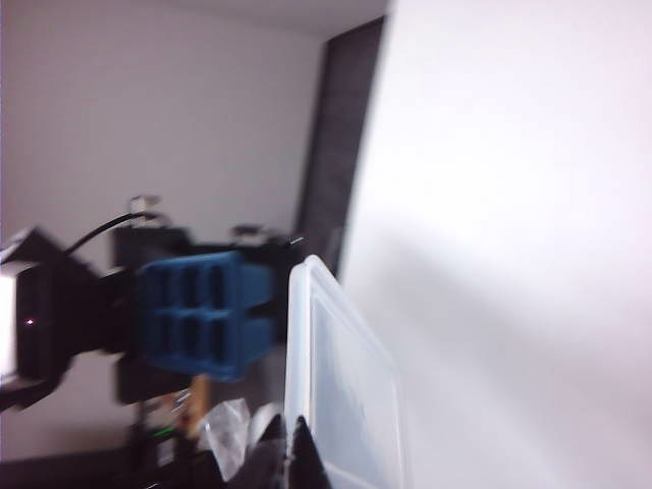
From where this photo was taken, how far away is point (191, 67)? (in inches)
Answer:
59.8 in
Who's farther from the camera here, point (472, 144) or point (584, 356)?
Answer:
point (472, 144)
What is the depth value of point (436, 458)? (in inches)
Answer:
13.1 in
